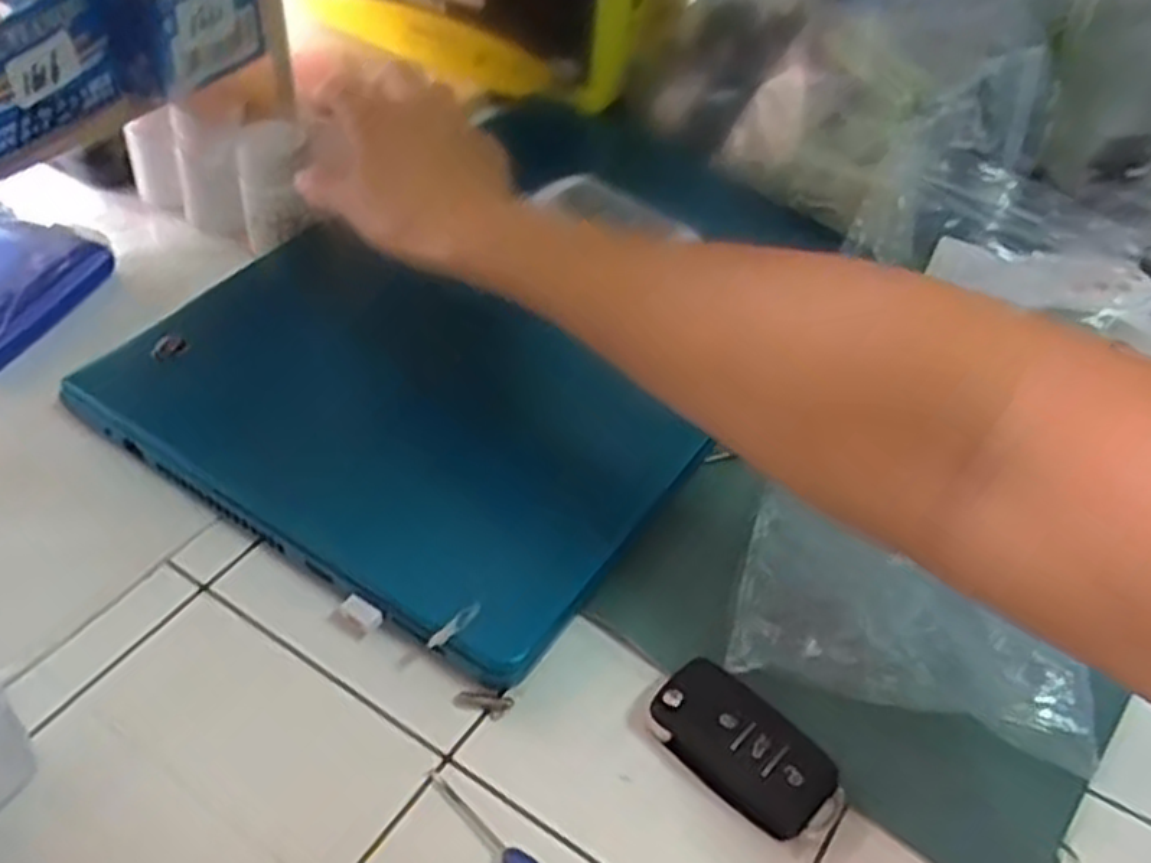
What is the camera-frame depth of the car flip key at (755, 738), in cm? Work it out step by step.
Opposite edges: (663, 684), (818, 813)
Real size parallel to the image plane: about 6.9 cm
Size in pixels = sqrt((818 - 663)^2 + (813 - 684)^2) = 202 px
Focal length: about 1000 px
Depth = focal length * real size / size in pixels = 1000 * 6.9 / 202 = 34.2 cm
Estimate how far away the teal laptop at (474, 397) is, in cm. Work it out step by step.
Opposite edges: (74, 371), (530, 668)
Real size parallel to the image plane: about 27.7 cm
Size in pixels = sqrt((530 - 74)^2 + (668 - 371)^2) = 544 px
Depth = focal length * real size / size in pixels = 1000 * 27.7 / 544 = 50.9 cm
